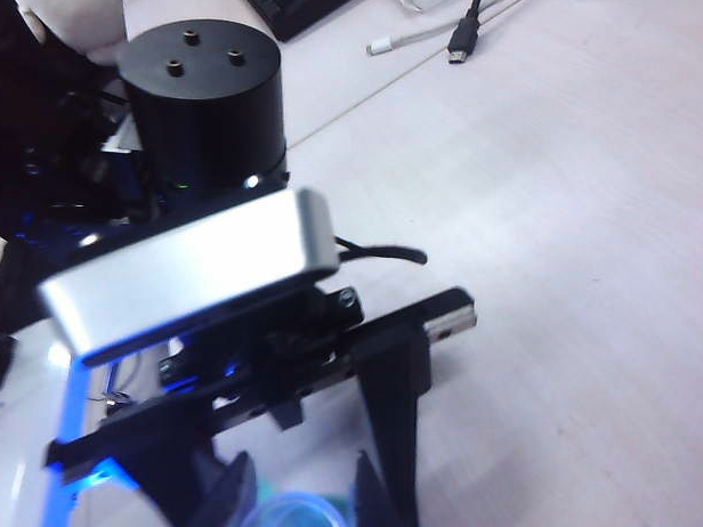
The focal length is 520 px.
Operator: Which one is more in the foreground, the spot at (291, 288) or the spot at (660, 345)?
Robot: spot at (291, 288)
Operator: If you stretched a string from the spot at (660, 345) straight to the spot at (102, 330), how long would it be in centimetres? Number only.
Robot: 21.6
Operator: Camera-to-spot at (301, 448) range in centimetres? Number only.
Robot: 26.4
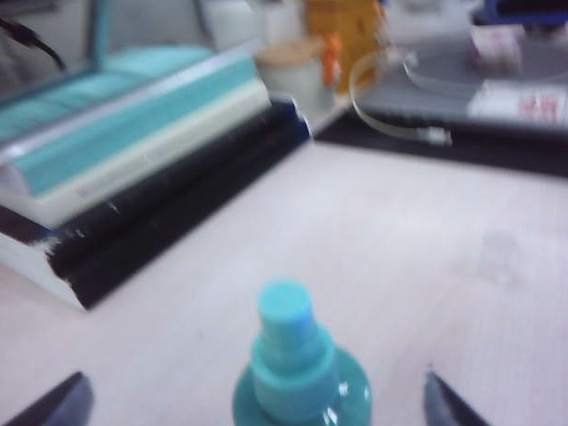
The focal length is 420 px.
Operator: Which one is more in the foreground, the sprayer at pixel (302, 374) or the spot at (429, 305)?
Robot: sprayer at pixel (302, 374)
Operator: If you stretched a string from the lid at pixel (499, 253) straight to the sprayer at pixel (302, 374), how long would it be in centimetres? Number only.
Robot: 21.9
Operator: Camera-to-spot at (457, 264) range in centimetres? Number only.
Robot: 27.9
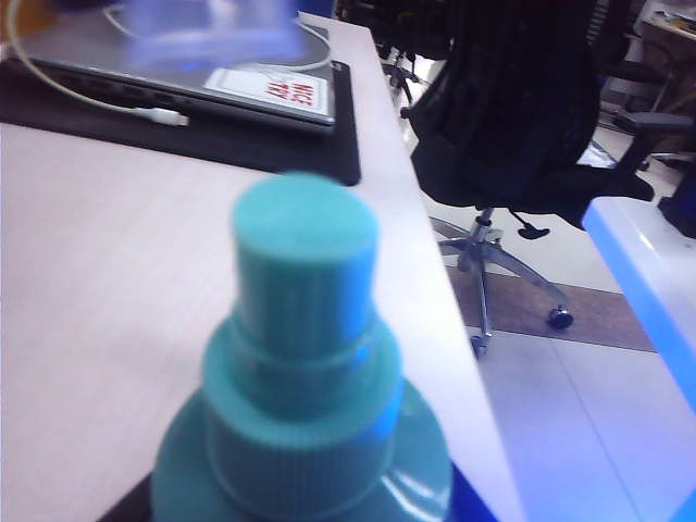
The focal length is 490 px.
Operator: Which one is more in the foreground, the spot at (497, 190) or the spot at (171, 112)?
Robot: spot at (171, 112)
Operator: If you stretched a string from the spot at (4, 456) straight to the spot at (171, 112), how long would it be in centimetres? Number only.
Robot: 25.3
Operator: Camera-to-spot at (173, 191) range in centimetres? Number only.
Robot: 28.2
